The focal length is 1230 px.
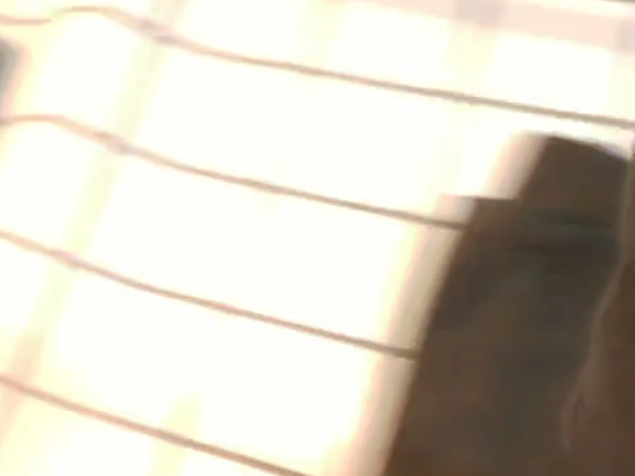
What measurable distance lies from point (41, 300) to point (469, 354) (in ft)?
0.424

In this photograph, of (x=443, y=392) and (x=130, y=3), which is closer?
(x=443, y=392)

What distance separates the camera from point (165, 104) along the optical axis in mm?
383

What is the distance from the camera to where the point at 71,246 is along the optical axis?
368 mm

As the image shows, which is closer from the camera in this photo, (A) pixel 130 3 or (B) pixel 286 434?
(B) pixel 286 434

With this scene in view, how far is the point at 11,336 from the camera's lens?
36.0 centimetres

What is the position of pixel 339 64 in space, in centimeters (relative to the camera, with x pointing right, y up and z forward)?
(0.7, 5.3, 37.9)

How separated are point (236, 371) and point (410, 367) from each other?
5.0 centimetres

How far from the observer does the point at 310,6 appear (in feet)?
1.284

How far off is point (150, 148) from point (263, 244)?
5.0cm

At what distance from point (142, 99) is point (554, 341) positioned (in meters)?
0.153

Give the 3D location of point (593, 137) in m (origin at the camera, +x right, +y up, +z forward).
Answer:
(0.077, 0.028, 0.344)

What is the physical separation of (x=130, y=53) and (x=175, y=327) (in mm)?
96

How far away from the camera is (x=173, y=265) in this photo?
0.360 meters

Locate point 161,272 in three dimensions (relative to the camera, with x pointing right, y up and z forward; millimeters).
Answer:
(-45, -10, 360)

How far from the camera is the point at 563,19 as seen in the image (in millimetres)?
365

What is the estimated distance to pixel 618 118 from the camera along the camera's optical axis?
13.57 inches

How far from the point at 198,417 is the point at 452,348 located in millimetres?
73

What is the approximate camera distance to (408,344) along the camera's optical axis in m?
0.329

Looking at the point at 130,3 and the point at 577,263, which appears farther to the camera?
the point at 130,3

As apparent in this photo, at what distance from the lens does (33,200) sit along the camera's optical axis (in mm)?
379
